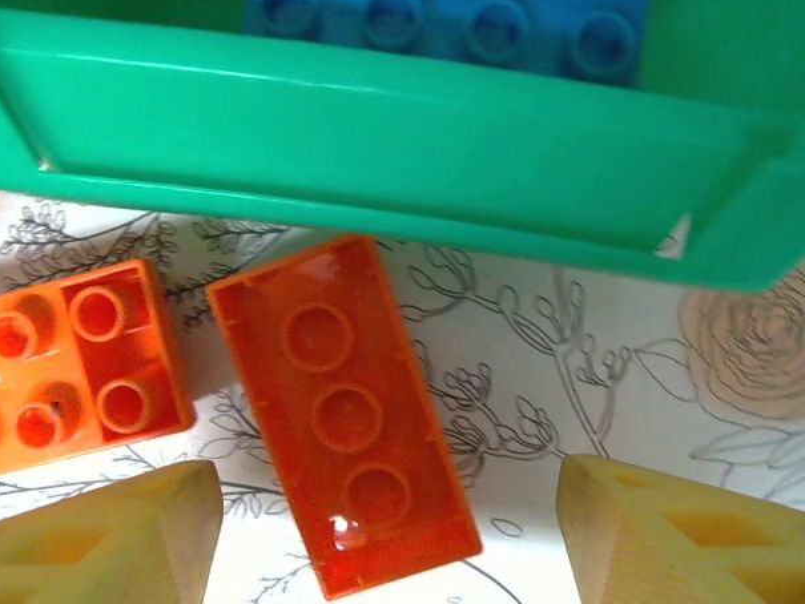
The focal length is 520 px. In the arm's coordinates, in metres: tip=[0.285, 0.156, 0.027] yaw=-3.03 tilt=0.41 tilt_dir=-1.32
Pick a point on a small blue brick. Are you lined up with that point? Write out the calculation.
Small blue brick: pixel (570, 21)
Where the gripper would land: (390, 476)
Offset right in the image ~ 0.030 m
Offset up in the image ~ 0.076 m
Image right, in the arm's axes = (cos(yaw), sin(yaw)) = (cos(-3.03), sin(-3.03)) = (-0.994, -0.111)
Image up, in the arm's axes = (-sin(yaw), cos(yaw)) = (0.111, -0.994)
Move = offset right * image right + offset up * image up = 0.030 * (-0.994, -0.111) + 0.076 * (0.111, -0.994) = (-0.021, -0.079) m
Target = tip + move = (0.285, 0.156) + (-0.021, -0.079) = (0.264, 0.077) m
Length of the move = sqrt((-0.021)**2 + (-0.079)**2) = 0.082 m
Lined up (within 0.02 m)? 0.082 >= 0.02, so no
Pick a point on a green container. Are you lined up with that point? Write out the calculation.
Green container: pixel (111, 85)
Where the gripper would land: (390, 476)
Offset right in the image ~ -0.032 m
Offset up in the image ~ 0.060 m
Image right, in the arm's axes = (cos(yaw), sin(yaw)) = (cos(-3.03), sin(-3.03)) = (-0.994, -0.111)
Image up, in the arm's axes = (-sin(yaw), cos(yaw)) = (0.111, -0.994)
Move = offset right * image right + offset up * image up = -0.032 * (-0.994, -0.111) + 0.060 * (0.111, -0.994) = (0.038, -0.056) m
Target = tip + move = (0.285, 0.156) + (0.038, -0.056) = (0.323, 0.100) m
Length of the move = sqrt(0.038**2 + (-0.056)**2) = 0.068 m
Lined up (within 0.02 m)? 0.068 >= 0.02, so no
